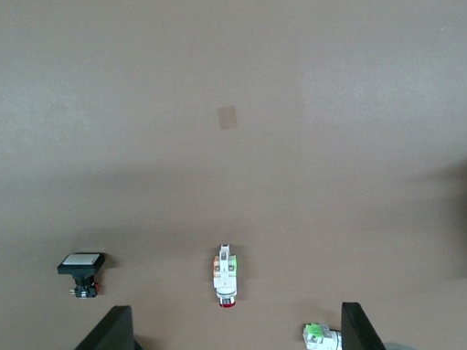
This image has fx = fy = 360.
<question>is the red button seen at (227, 277) over 1.3 cm wide</question>
<answer>Yep</answer>
<question>Give an estimate of the overall length of the red button seen at (227, 277). Answer in cm. Reply in plain English.</question>
<answer>8.5 cm.</answer>
